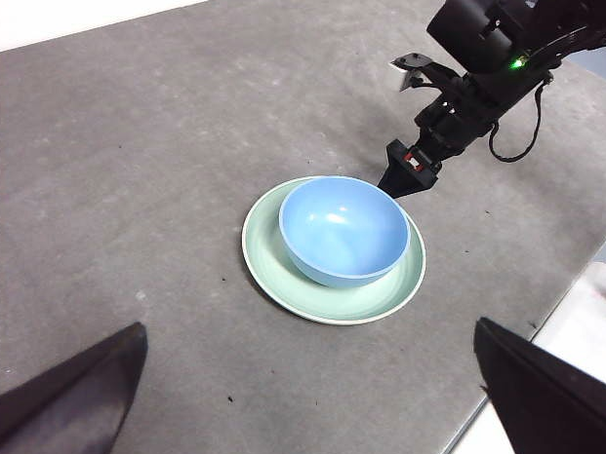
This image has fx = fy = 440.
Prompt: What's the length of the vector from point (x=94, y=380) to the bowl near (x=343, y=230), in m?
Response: I get 0.422 meters.

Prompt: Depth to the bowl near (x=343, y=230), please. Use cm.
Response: That's 50.9 centimeters.

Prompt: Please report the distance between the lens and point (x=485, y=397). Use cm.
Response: That's 41.2 centimeters.

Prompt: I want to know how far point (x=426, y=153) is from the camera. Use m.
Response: It's about 0.494 meters away.

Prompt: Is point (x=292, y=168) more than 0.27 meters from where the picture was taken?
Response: Yes.

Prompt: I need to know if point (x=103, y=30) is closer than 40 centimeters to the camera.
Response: No.

